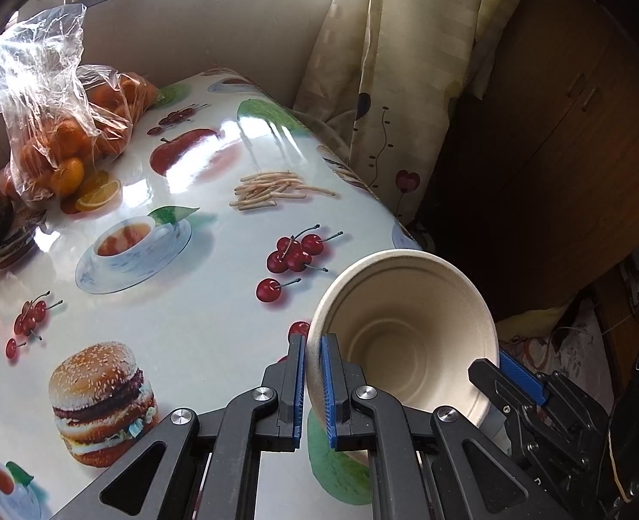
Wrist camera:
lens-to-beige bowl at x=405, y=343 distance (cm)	17
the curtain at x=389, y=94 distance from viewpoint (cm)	32
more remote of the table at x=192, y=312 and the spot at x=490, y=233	spot at x=490, y=233
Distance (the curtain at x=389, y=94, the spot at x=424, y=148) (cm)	10
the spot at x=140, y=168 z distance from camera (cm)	21
